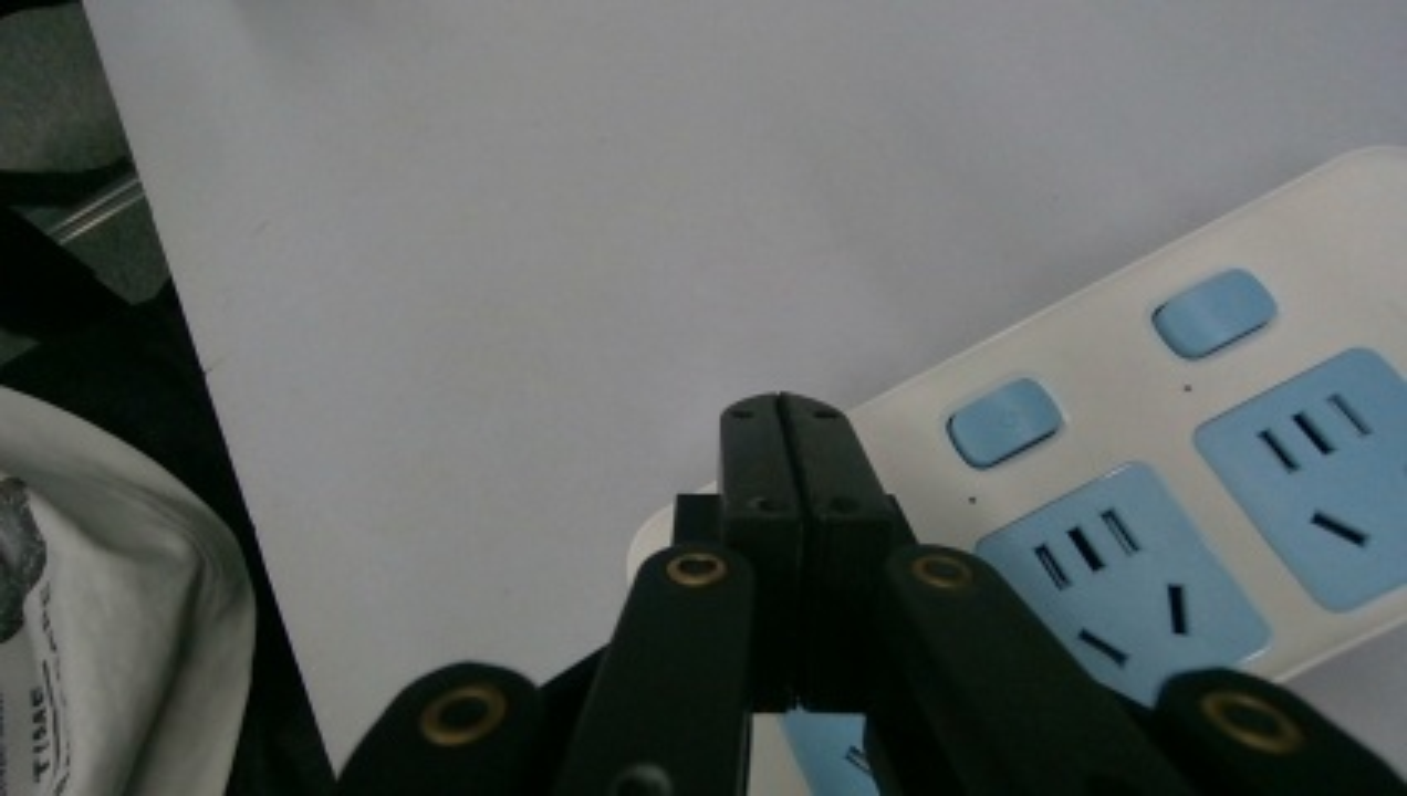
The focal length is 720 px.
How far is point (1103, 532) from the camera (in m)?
0.120
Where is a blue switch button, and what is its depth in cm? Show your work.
Position in the image: (1219, 310)
Opposite edges: (1165, 337), (1263, 288)
Span in pixels = sqrt((1263 - 1165)**2 + (337 - 288)**2) = 110 px
Real span ~ 1.8 cm
Distance = focal length * real span / span in pixels = 720 * 1.8 / 110 = 11.8 cm
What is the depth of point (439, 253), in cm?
20.1
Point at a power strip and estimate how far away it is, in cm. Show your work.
Position in the image: (1149, 449)
Opposite edges: (1122, 274), (1320, 657)
Span in pixels = sqrt((1320 - 1122)**2 + (657 - 274)**2) = 431 px
Real span ~ 6.9 cm
Distance = focal length * real span / span in pixels = 720 * 6.9 / 431 = 11.5 cm
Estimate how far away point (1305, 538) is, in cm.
11.4
